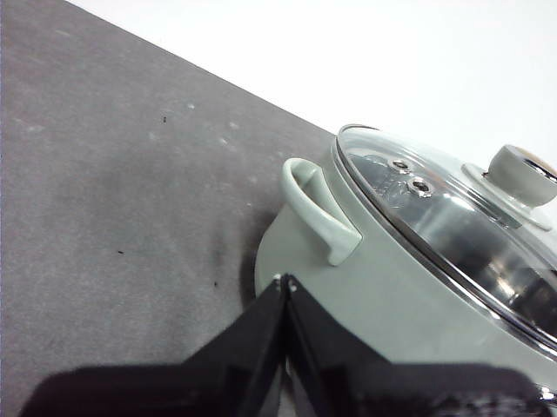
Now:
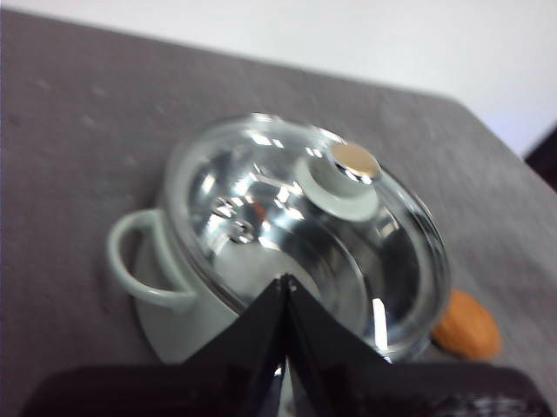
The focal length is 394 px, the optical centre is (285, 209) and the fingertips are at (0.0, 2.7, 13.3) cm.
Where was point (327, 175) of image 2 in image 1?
[508, 170]
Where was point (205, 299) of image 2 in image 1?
[376, 241]
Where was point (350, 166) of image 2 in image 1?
[537, 164]
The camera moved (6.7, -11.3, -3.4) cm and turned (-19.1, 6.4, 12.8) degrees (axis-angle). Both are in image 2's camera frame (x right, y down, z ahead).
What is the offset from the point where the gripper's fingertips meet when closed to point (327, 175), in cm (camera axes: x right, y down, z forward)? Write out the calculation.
Same point in image 1: (508, 170)
Lens distortion: small
With the camera's turn undone = (508, 170) rotated by (19.1, -6.4, -12.8) degrees = (445, -14)
Shift in y = -14 - 175 = -189 px
Pixels from centre = -14 - 209 = -223 px
Depth = (focal length · move down - pixels from centre · move ahead) / shift = (394 · (-11.3) - (-223) · (-3.4)) / (-189) = (-4452.2 - 758.2) / (-189) = -5210.4 / (-189) = 27.6 cm
Right of the camera = (x - centre x) · depth / focal length = (327 - 285) · 27.6 / 394 = 2.9 cm
Down from the camera = (y - centre y) · depth / focal length = (175 - 209) · 27.6 / 394 = -2.4 cm
From the fingertips = (right, down, depth) - fingertips = (2.9, -2.4, 27.6) - (0.0, 2.7, 13.3) = (2.9, -5.1, 14.3) cm
Between the fingers? no
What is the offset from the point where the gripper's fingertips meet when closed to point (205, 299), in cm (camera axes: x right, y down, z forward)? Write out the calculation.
Same point in image 1: (376, 241)
Lens distortion: small
With the camera's turn undone = (376, 241) rotated by (19.1, -6.4, -12.8) degrees = (323, 92)
Shift in y = 92 - 299 = -207 px
Pixels from centre = 92 - 209 = -117 px
Depth = (focal length · move down - pixels from centre · move ahead) / shift = (394 · (-11.3) - (-117) · (-3.4)) / (-207) = (-4452.2 - 397.8) / (-207) = -4850 / (-207) = 23.4 cm
Right of the camera = (x - centre x) · depth / focal length = (205 - 285) · 23.4 / 394 = -4.8 cm
Down from the camera = (y - centre y) · depth / focal length = (299 - 209) · 23.4 / 394 = 5.3 cm
From the fingertips = (right, down, depth) - fingertips = (-4.8, 5.3, 23.4) - (0.0, 2.7, 13.3) = (-4.8, 2.6, 10.1) cm
Between the fingers? no
